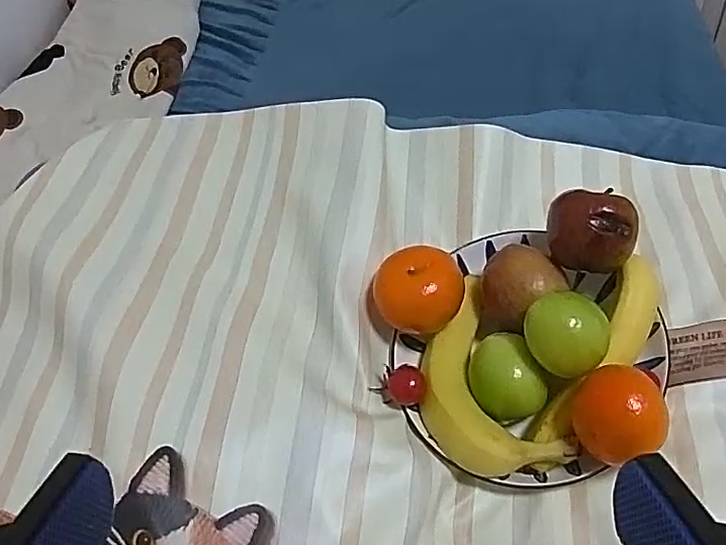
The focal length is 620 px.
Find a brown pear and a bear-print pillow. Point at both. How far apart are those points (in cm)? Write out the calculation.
Brown pear: at (517, 279), depth ≈ 40.6 cm
Bear-print pillow: at (114, 46), depth ≈ 114.2 cm
Difference in the image plane ≈ 77.1 cm
Depth difference = 114.2 − 40.6 = 73.6 cm
Total distance = √(difference in the image plane² + depth difference²) = √(77.1² + 73.6²) = 106.6 cm
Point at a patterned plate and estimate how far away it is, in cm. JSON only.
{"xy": [492, 478], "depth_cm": 37.5}
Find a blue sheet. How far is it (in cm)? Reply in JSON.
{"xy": [486, 35], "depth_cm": 120.9}
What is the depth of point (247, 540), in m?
0.343
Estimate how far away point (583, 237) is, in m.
0.383
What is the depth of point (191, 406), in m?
0.382
